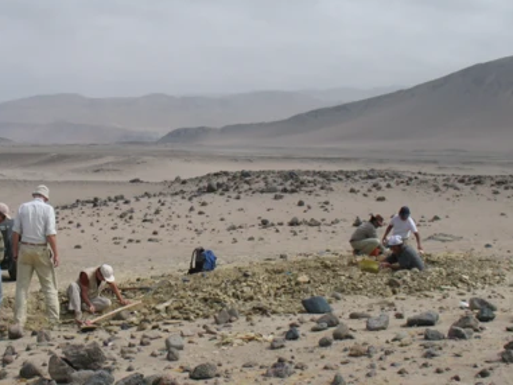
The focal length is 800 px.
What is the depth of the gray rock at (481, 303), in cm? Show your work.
Opposite edges: (468, 304), (496, 306)
Actual size: about 30.9 cm
Apparent size = sqrt((496 - 468)^2 + (306 - 304)^2) = 28 px
Depth = focal length * actual size / apparent size = 800 * 30.9 / 28 = 882.9 cm
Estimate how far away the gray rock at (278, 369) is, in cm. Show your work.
Opposite edges: (266, 370), (294, 370)
Actual size: about 24.2 cm
Apparent size = 294 - 266 = 28 px
Depth = focal length * actual size / apparent size = 800 * 24.2 / 28 = 691.4 cm
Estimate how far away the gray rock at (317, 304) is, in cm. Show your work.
Opposite edges: (301, 304), (330, 304)
Actual size: about 33.4 cm
Apparent size = 330 - 301 = 29 px
Depth = focal length * actual size / apparent size = 800 * 33.4 / 29 = 921.4 cm
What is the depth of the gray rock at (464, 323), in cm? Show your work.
Opposite edges: (453, 323), (479, 329)
Actual size: about 26.2 cm
Apparent size = sqrt((479 - 453)^2 + (329 - 323)^2) = 27 px
Depth = focal length * actual size / apparent size = 800 * 26.2 / 27 = 776.3 cm
